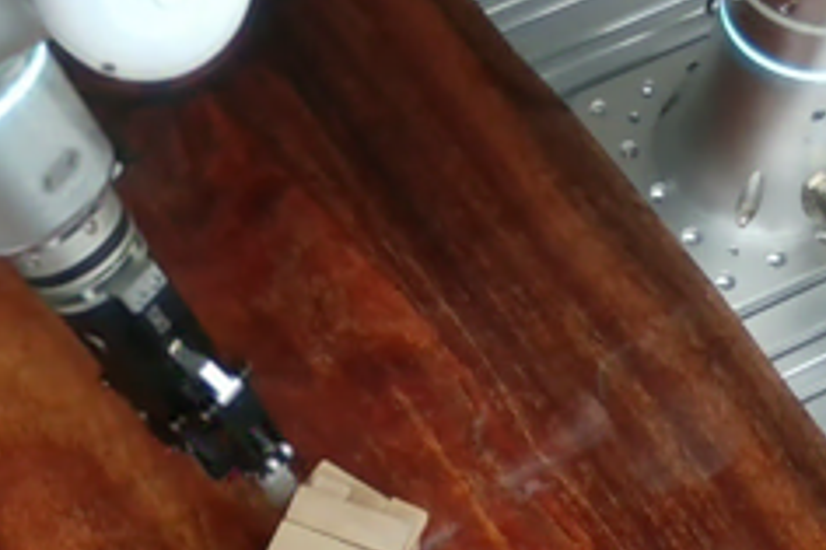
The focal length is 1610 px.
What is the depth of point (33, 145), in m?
0.818
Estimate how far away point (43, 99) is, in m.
0.819
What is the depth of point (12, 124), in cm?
81.1
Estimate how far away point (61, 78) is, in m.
0.847
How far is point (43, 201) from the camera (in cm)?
83.3
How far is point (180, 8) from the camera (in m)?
0.691
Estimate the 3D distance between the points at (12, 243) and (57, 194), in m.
0.037
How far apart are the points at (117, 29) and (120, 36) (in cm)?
0.4
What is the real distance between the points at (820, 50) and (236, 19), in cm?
49.7
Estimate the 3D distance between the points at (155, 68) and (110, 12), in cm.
3.4
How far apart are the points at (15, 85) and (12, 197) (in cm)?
5.7
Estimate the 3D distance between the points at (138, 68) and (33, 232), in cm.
16.8
